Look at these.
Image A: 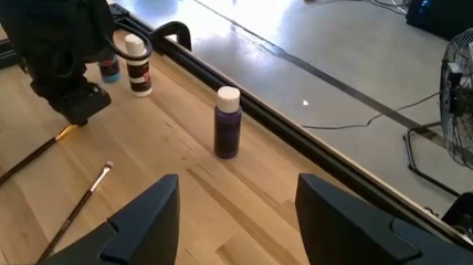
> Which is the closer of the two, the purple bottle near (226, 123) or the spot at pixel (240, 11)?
purple bottle near (226, 123)
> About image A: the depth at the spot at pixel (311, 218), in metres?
0.09
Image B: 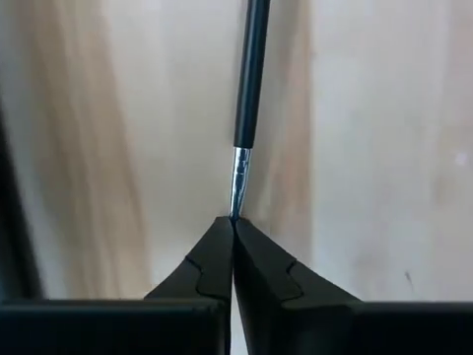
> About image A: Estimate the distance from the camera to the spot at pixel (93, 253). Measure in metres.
0.06
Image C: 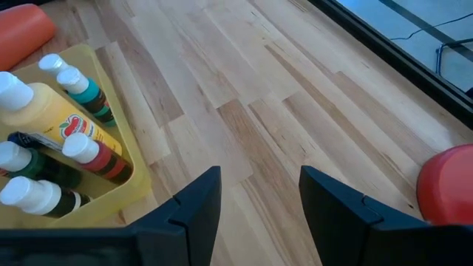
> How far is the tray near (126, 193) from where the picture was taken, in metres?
0.27
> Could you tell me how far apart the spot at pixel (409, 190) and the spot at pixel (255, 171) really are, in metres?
0.19
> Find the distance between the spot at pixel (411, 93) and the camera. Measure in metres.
0.35
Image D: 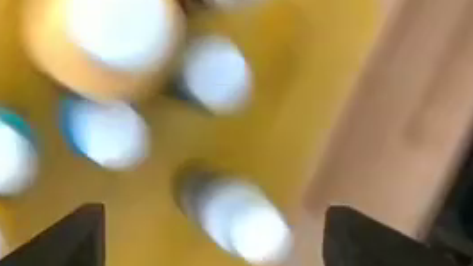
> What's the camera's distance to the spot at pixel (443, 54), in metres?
0.41
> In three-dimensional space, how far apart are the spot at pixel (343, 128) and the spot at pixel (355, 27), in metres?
0.07
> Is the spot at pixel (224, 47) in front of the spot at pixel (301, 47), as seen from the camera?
Yes
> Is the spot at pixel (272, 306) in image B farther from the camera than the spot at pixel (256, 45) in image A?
No
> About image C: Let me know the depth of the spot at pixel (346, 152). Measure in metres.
0.32
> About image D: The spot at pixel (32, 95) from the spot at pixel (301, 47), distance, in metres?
0.17
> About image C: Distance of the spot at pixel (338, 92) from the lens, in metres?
0.36
